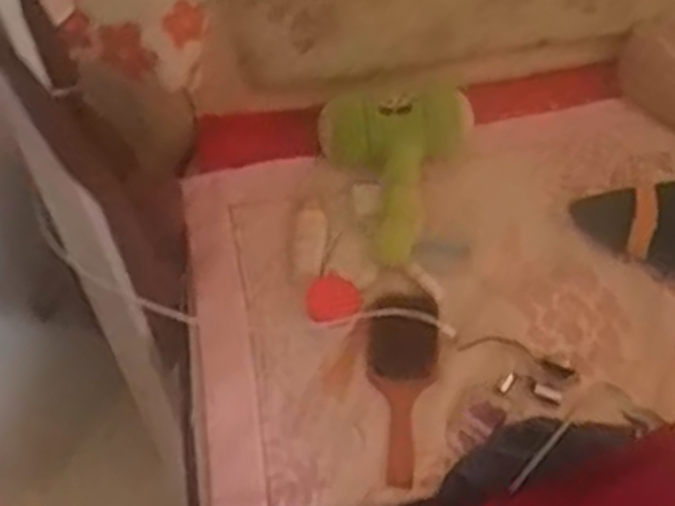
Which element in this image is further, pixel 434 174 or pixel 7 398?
pixel 7 398

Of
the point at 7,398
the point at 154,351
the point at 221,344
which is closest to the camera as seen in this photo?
the point at 221,344

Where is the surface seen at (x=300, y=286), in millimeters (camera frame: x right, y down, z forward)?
(-43, 39, 1138)

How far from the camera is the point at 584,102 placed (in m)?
1.263

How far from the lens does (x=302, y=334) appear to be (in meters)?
1.103

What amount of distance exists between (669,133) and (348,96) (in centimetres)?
42.7

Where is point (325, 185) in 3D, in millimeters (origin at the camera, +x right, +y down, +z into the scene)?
(-15, -85, 1212)

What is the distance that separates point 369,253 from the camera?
113.9 cm

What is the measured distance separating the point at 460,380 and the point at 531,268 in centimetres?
17.8

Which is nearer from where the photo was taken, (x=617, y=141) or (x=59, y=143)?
(x=59, y=143)

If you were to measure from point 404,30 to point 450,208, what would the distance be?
9.03 inches

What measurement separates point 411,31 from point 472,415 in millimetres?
487

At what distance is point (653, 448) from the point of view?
851 millimetres

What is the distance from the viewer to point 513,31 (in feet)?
3.928

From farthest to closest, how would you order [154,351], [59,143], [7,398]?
1. [7,398]
2. [154,351]
3. [59,143]

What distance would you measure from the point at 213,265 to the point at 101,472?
0.441m

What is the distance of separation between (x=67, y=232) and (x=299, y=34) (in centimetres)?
37.7

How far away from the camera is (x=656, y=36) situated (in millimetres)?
1241

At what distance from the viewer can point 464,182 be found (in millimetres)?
1205

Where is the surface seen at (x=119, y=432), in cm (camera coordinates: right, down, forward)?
(-31.7, 26.1, 141.1)

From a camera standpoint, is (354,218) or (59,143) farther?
(354,218)

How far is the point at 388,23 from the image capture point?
46.73 inches

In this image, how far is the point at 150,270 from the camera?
110.0cm
